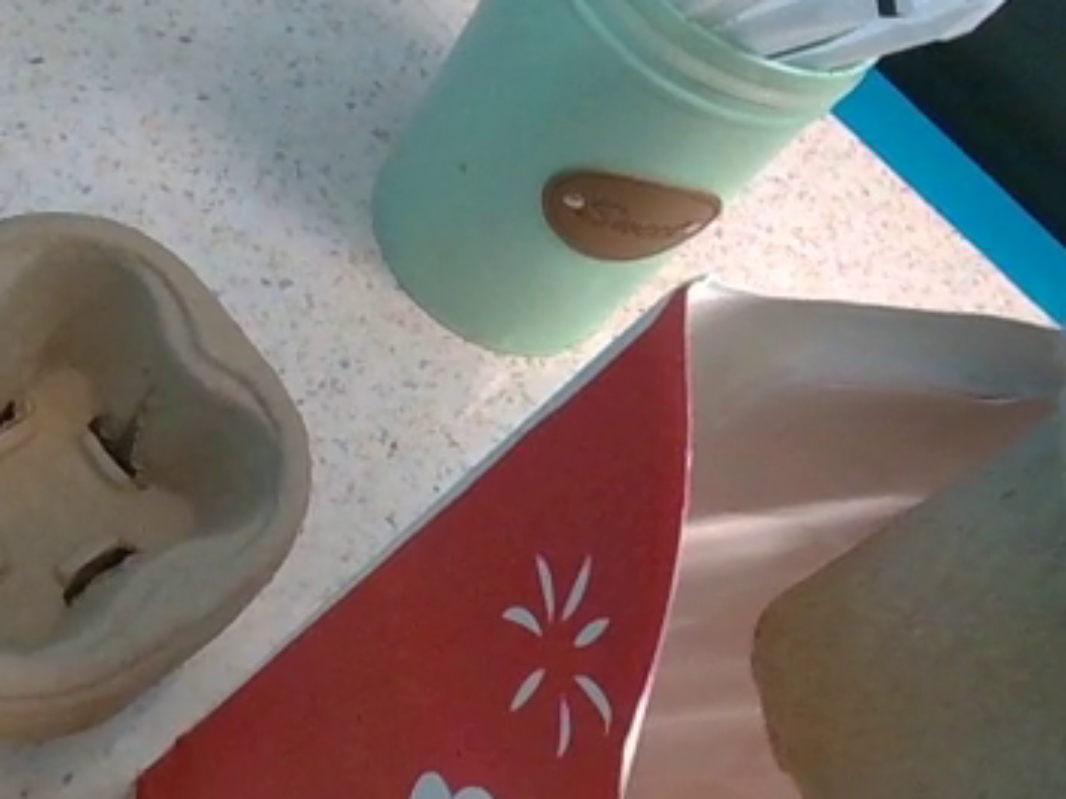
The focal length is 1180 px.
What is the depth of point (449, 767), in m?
0.14
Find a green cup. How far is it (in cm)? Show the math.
Location: (585, 128)
Opposite edges: (460, 35), (696, 234)
Apparent size = √((696 − 460)² + (234 − 35)²) = 309 px
Real size ≈ 9.7 cm
Distance from the camera = focal length × real size / apparent size = 1180 × 9.7 / 309 = 37.0 cm
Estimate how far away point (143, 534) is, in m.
0.30
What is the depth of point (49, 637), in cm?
25.6
